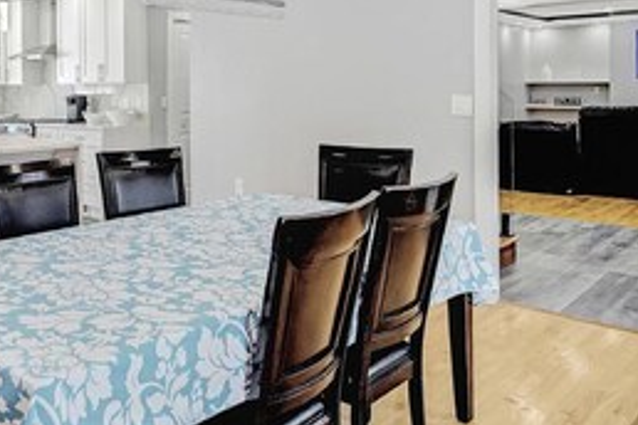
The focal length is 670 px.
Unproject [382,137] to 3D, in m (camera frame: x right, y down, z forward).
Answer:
(0.39, -0.53, 4.74)

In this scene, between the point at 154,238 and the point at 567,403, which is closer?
the point at 154,238

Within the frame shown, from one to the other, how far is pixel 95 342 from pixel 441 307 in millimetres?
3135

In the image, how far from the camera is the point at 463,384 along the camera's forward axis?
9.71 ft

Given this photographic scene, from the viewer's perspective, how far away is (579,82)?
9.50m

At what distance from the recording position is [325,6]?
4.85 metres

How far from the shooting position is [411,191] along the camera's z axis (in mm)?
2075

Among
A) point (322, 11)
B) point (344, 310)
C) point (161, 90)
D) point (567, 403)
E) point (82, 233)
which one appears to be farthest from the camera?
point (161, 90)

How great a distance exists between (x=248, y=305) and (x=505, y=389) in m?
1.87

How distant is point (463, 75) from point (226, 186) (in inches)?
88.4

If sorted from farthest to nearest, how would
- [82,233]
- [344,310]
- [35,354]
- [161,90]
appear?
1. [161,90]
2. [82,233]
3. [344,310]
4. [35,354]

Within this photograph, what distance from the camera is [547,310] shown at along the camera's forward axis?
440 centimetres

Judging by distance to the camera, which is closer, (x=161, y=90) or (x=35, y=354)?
(x=35, y=354)

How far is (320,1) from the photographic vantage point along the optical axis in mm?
4876

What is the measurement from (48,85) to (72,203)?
18.8ft

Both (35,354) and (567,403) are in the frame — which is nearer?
(35,354)

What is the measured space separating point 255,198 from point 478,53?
1850mm

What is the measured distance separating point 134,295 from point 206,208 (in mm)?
1146

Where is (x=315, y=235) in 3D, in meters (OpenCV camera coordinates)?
(-0.02, 0.05, 1.65)

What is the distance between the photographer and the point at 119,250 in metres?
2.23

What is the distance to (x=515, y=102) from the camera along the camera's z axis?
29.3 feet

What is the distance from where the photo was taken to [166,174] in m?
3.10

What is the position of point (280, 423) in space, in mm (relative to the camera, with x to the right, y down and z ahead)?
(-120, 519, 1845)
